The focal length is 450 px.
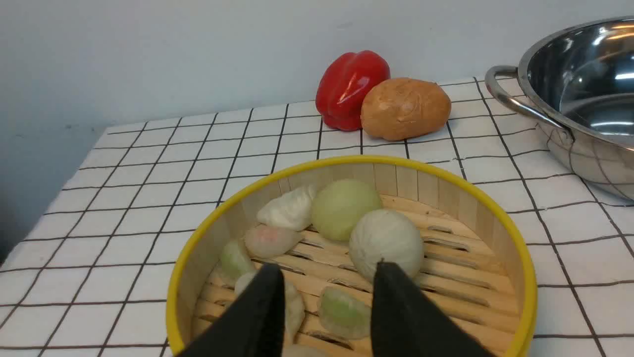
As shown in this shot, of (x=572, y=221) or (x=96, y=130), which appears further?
(x=96, y=130)

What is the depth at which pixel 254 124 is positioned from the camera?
0.548m

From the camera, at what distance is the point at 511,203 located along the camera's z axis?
0.375 meters

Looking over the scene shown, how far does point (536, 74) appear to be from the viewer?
1.368 feet

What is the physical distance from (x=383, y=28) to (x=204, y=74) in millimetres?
226

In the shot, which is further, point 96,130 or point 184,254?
point 96,130

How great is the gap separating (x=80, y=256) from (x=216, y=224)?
0.474ft

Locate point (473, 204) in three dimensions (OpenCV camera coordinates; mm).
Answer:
(114, 15, 332)

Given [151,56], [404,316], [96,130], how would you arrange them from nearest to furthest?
[404,316] < [151,56] < [96,130]

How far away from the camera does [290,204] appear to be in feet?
1.227

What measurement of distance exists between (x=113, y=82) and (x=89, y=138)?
104mm

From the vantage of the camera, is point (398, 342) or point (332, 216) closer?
point (398, 342)

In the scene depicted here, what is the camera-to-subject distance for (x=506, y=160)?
42.1cm

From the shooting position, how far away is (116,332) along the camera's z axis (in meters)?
0.329

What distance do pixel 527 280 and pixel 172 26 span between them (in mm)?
462

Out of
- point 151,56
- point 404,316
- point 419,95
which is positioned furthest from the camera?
point 151,56

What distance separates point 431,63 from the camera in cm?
54.7

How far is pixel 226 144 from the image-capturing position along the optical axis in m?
0.521

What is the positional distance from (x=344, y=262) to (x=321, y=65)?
0.294 m

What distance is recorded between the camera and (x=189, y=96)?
1.915ft

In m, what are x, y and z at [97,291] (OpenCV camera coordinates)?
(-0.179, 0.087, 0.363)

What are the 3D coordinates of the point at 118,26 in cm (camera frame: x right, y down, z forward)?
(-23.6, -18.5, 52.7)

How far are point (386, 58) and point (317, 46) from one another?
0.084 meters
